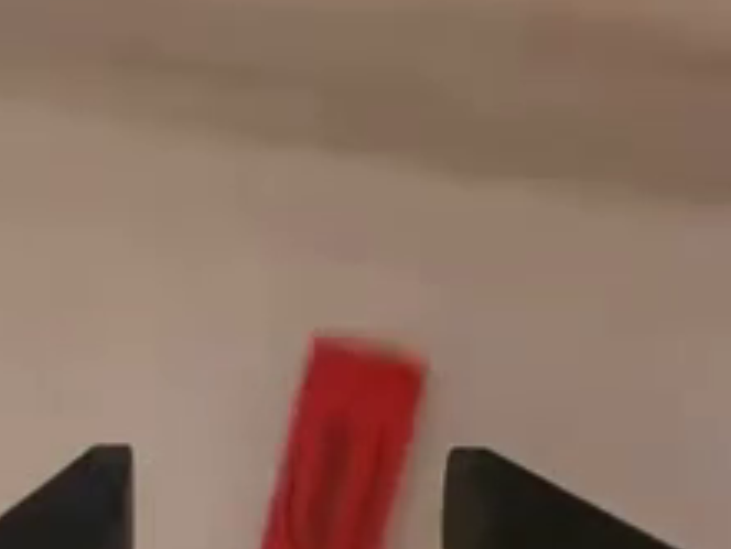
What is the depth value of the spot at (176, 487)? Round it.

About 20 cm

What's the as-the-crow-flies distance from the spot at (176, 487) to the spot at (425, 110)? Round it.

About 8 cm

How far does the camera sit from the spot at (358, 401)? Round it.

About 19 cm

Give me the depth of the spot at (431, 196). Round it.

About 20 cm

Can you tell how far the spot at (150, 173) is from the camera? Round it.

About 20 cm

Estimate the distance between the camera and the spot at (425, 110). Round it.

About 20 cm

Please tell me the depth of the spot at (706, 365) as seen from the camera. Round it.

About 19 cm

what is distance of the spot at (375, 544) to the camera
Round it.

About 19 cm

